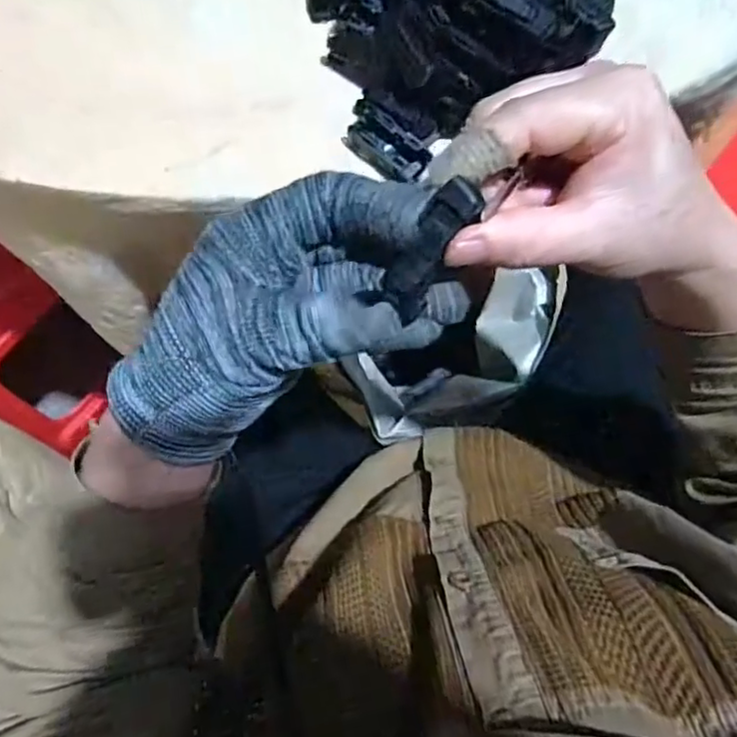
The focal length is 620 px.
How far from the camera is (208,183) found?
33.1 centimetres

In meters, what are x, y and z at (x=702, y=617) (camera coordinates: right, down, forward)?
(0.128, 0.096, 0.245)

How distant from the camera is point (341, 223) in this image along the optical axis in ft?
0.708

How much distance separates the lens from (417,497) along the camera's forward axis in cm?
41.1

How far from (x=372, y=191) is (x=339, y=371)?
37.6 centimetres

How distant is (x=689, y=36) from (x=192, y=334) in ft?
1.189

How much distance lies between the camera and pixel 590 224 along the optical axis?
8.15 inches

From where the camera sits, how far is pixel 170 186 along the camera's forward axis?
12.90 inches

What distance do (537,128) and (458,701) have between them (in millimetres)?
197

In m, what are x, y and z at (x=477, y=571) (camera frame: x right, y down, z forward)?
(0.052, 0.097, 0.299)

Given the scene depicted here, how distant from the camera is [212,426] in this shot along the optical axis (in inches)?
8.80

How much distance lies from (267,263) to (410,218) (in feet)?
0.170

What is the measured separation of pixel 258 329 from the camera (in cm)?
20.3

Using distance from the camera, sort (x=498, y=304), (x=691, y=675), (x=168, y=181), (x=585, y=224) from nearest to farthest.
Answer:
(x=585, y=224)
(x=691, y=675)
(x=168, y=181)
(x=498, y=304)

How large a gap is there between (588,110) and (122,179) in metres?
0.241

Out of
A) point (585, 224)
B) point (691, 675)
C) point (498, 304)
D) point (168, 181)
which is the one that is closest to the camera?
point (585, 224)

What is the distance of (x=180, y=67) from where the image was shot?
1.160 ft

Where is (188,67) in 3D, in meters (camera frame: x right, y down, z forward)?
(-0.106, -0.176, 0.354)

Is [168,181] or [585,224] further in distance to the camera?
[168,181]

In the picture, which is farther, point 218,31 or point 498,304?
point 498,304

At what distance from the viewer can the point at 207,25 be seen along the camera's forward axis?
359 mm

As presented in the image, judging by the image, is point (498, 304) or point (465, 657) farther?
point (498, 304)

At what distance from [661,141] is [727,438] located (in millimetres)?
171
